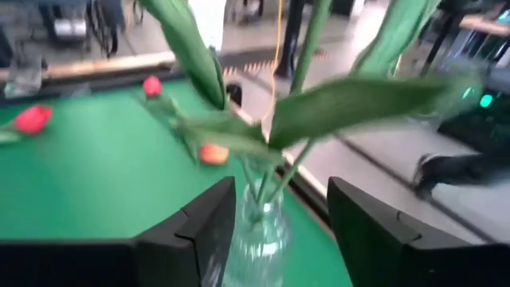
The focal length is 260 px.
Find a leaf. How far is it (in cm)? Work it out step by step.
Location: (351, 100)
Edge pixels: (347, 77), (360, 123)
Apparent size = sqrt((360 - 347)^2 + (123 - 77)^2) = 48 px
Physical size: about 2.0 cm
Distance = focal length * physical size / apparent size = 260 * 2.0 / 48 = 10.8 cm
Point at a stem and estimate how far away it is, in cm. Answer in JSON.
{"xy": [291, 172], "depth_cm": 17.7}
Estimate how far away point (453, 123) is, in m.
2.31
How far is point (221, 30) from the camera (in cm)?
329.6
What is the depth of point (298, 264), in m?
0.29
